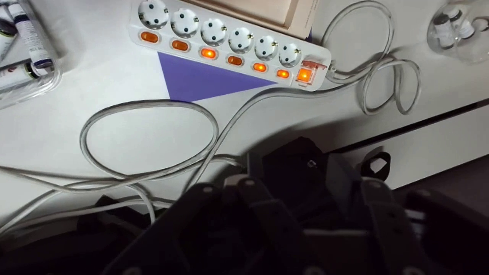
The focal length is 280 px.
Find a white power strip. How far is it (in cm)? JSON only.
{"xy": [191, 33], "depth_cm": 41.1}
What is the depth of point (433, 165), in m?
0.703
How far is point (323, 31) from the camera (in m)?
0.488
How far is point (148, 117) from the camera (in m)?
0.470
